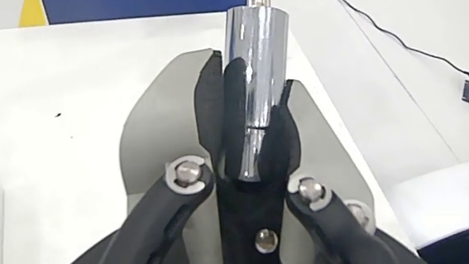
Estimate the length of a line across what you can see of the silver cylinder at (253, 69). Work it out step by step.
Real size ~ 5.0 cm
Edges: (247, 179), (258, 5)
Size in the image = sqrt((258 - 247)**2 + (179 - 5)**2) = 174 px
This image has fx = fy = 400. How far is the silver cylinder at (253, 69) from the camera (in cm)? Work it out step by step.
Depth = focal length * real size / size in the image = 400 * 5.0 / 174 = 11.5 cm
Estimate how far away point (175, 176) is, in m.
0.085
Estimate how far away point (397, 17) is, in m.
1.861
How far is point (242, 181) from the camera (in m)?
0.105
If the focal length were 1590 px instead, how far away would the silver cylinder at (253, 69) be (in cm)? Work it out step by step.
Depth = focal length * real size / size in the image = 1590 * 5.0 / 174 = 45.7 cm
